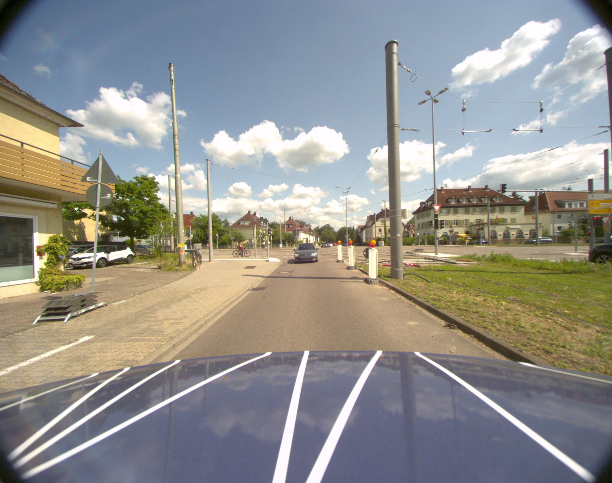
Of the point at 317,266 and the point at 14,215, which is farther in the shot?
the point at 317,266

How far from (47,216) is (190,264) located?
21.4ft

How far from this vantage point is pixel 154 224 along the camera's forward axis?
64.5 feet

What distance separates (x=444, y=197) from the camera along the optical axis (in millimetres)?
59866

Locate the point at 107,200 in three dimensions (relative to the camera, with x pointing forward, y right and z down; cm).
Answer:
(546, -507, -109)

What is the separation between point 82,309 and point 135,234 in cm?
2271

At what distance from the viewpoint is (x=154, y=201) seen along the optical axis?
2135cm

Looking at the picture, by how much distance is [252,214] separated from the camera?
68.7 m

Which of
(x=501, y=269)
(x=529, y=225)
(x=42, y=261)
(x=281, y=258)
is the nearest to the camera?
(x=42, y=261)

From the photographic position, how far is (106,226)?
1938 cm

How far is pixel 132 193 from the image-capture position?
19620 millimetres

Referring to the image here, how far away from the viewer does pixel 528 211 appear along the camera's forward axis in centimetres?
6085

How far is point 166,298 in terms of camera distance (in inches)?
266

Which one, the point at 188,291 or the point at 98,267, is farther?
the point at 98,267

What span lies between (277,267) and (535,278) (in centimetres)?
1274

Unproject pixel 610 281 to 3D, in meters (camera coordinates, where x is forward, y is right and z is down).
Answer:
(7.34, 10.37, 1.27)

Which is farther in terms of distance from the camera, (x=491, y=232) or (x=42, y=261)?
(x=491, y=232)

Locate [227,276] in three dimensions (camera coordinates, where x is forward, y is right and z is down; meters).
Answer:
(10.84, -4.02, 1.67)

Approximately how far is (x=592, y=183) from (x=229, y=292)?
96.0 ft

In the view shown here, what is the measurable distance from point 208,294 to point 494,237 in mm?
66155

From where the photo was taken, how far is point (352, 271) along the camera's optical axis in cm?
1081

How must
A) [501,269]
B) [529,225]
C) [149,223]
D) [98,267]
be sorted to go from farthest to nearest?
[529,225] > [149,223] > [98,267] > [501,269]

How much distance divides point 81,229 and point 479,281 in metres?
31.0
